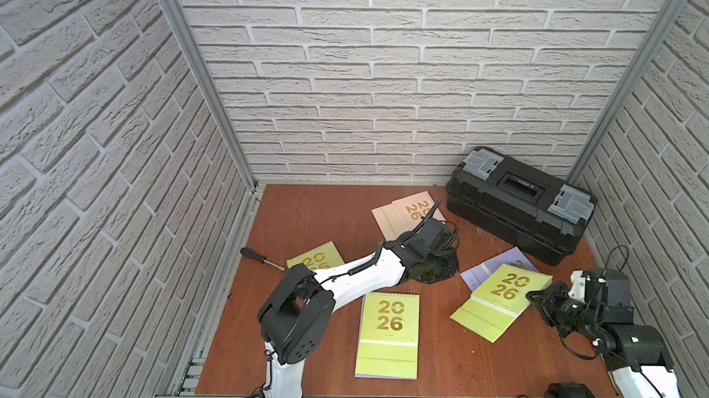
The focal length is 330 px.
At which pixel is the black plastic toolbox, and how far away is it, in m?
(540, 215), 0.928 m
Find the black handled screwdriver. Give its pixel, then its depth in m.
(248, 252), 1.030 m
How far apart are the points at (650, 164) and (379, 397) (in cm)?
91.6
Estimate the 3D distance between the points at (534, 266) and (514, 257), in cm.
6.2
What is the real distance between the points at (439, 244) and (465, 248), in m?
0.38
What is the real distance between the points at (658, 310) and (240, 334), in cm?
108.7
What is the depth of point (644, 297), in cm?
89.9
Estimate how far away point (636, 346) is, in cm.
48.8
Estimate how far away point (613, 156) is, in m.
1.03
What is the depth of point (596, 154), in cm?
112.1
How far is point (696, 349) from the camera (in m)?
0.75
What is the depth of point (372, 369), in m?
0.82
